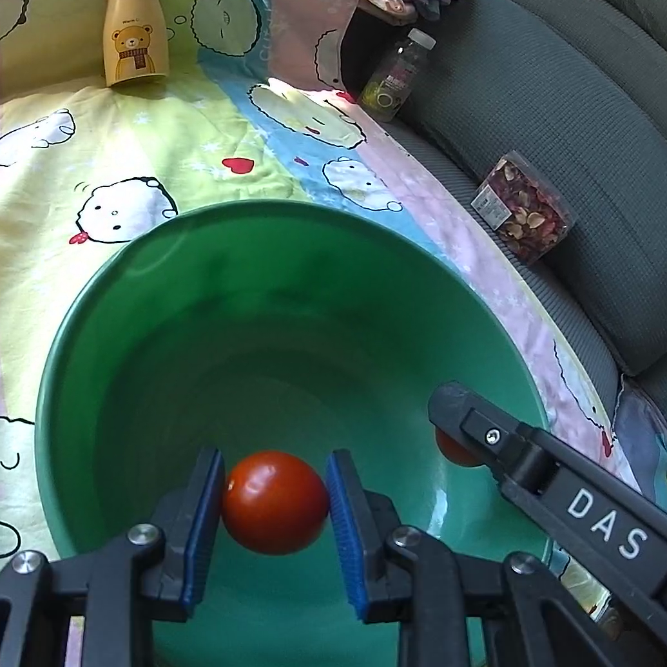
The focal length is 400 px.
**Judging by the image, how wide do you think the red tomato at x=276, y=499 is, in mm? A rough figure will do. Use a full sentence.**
The estimated width of the red tomato at x=276, y=499 is 28 mm.

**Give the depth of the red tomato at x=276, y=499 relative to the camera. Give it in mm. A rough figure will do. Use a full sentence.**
The camera sees the red tomato at x=276, y=499 at a depth of 98 mm.

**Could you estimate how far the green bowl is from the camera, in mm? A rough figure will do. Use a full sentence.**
The green bowl has a depth from the camera of 206 mm.

